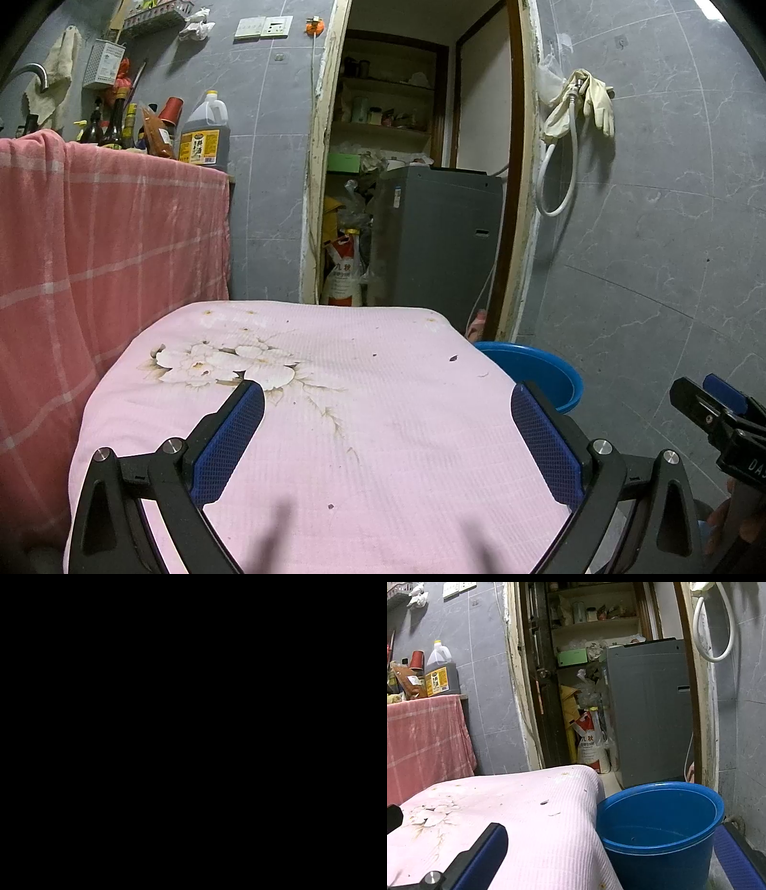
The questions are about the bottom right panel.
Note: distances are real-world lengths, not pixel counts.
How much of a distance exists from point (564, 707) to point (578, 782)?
1430mm

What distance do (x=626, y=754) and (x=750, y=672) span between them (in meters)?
0.777

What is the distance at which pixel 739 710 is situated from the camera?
2.545 ft

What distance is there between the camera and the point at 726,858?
0.262 ft

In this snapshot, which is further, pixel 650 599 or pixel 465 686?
pixel 650 599

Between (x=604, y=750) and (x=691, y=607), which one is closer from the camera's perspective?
(x=691, y=607)

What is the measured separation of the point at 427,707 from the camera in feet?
2.091

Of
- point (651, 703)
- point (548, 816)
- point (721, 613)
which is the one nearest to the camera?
point (548, 816)

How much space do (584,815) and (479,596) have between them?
0.963 meters

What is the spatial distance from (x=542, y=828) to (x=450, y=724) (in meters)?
0.642

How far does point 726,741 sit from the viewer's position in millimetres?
836

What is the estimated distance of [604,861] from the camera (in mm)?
274

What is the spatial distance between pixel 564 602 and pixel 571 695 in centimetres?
94.1

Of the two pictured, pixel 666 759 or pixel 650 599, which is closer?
pixel 666 759

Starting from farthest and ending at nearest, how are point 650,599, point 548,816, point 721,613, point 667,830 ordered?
point 650,599 > point 721,613 > point 667,830 > point 548,816

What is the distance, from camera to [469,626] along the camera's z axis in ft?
2.787

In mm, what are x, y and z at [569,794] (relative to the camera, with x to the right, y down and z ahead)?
(-12, 92, 372)

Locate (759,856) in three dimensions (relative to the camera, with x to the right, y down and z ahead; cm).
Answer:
(6.8, 4.4, 6.2)

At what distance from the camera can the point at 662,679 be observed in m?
1.192

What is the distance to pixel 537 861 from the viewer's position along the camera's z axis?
227 millimetres

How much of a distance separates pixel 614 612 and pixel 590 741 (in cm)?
122.7

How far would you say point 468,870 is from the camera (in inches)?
2.80

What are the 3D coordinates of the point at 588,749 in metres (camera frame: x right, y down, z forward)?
(0.094, 0.103, 1.837)
